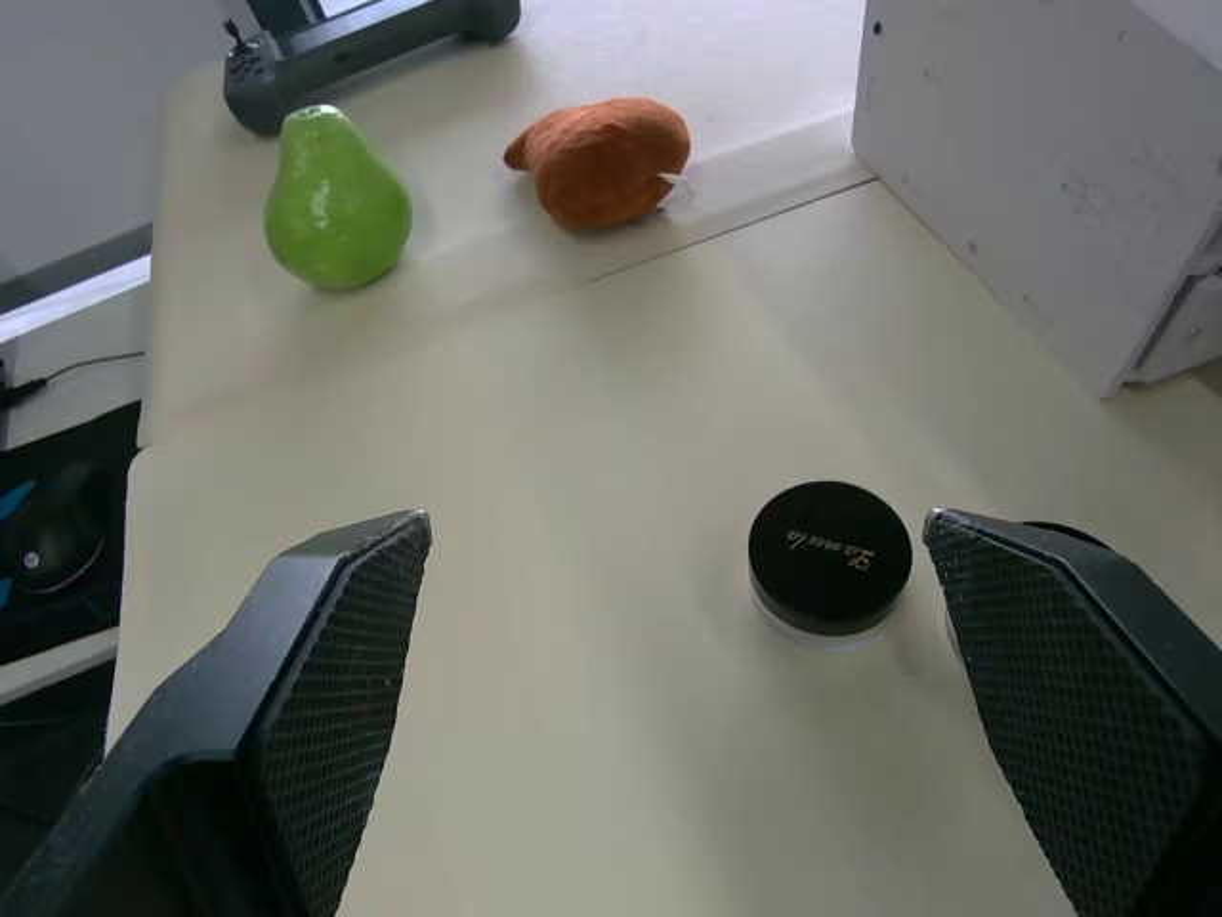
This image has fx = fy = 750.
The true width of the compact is 5.1 centimeters.
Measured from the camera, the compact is 24.5 centimeters away.
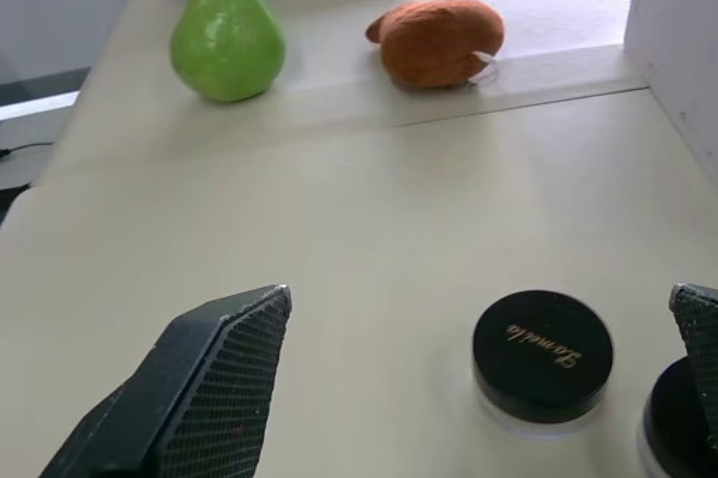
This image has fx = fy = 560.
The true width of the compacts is 5.0 centimeters.
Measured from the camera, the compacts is 20.3 centimeters away.
